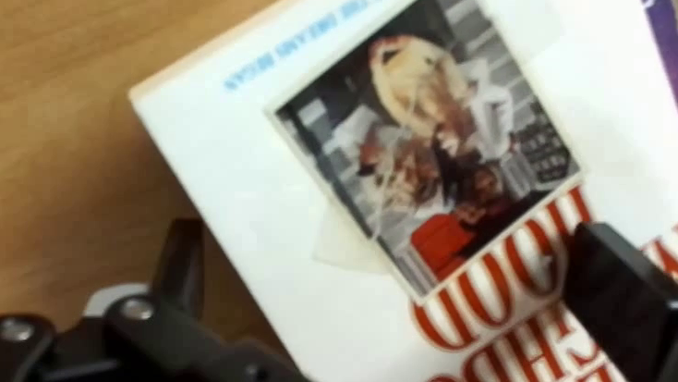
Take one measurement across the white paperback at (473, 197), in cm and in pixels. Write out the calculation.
True size: about 10.2 cm
Endpoints: (270, 320), (667, 82)
Size in pixels = sqrt((667 - 270)^2 + (320 - 82)^2) = 463 px
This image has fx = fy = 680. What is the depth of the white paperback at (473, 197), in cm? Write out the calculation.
Depth = focal length * true size / size in pixels = 680 * 10.2 / 463 = 15.0 cm
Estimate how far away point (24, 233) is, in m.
0.184
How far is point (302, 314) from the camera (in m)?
0.147
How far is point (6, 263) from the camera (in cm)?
18.5
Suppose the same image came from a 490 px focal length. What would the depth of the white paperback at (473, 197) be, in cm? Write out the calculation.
Depth = focal length * true size / size in pixels = 490 * 10.2 / 463 = 10.8 cm
